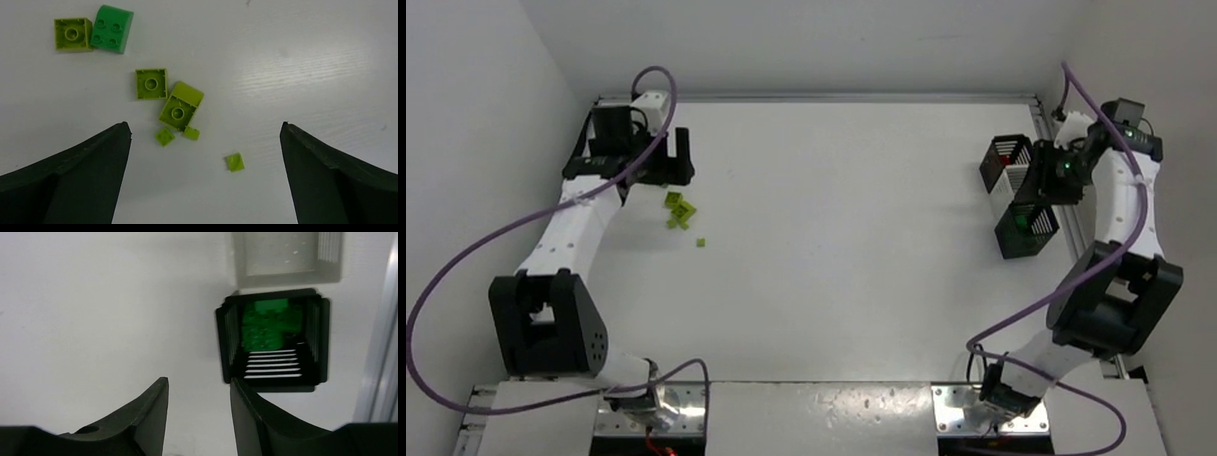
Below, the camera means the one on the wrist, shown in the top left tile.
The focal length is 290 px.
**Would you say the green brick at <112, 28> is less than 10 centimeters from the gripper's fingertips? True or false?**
False.

